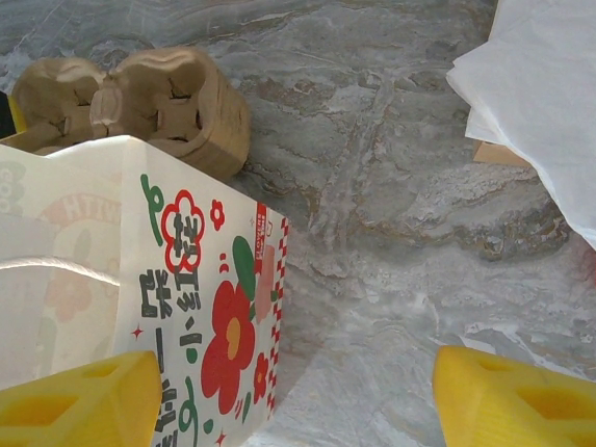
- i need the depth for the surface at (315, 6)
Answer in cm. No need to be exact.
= 49
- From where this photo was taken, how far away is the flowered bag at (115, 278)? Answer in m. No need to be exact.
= 0.19
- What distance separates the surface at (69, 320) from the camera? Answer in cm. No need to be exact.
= 27
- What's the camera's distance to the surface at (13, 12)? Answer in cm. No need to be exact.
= 64
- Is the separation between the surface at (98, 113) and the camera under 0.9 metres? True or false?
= True.
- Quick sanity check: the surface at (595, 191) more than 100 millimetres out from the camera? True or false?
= True.
